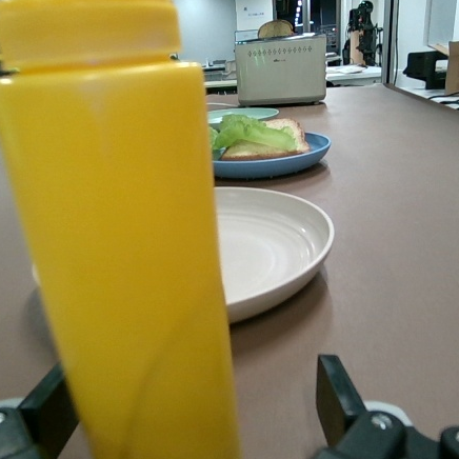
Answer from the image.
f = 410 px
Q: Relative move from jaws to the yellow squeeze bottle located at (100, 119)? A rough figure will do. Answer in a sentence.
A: To land the fingertips on the yellow squeeze bottle located at (100, 119), translate the gripper 0.01 meters left, 0.09 meters up and 0.09 meters back.
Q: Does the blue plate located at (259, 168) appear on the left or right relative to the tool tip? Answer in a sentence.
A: The lateral correction needed for the blue plate located at (259, 168) is to the right.
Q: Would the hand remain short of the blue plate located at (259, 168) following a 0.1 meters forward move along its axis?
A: yes
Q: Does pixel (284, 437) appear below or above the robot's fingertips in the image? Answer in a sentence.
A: Pixel (284, 437) appears below the robot's fingertips in the image.
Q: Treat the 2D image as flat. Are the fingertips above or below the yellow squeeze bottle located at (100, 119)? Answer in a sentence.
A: In the 2D image, the fingertips are below the yellow squeeze bottle located at (100, 119).
